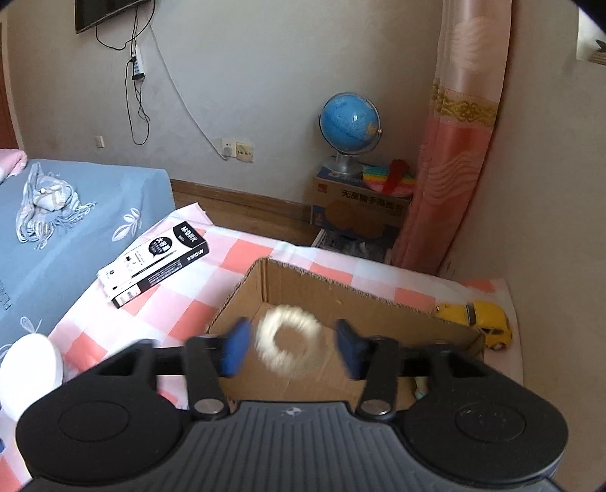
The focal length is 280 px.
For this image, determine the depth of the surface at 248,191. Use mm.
1359 mm
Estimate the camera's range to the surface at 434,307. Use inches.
12.4 in
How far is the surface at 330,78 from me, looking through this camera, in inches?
34.5 in
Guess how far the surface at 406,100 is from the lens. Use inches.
32.8 in
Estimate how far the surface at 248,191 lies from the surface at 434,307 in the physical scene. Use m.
1.189 m
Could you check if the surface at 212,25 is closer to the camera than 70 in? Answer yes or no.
yes
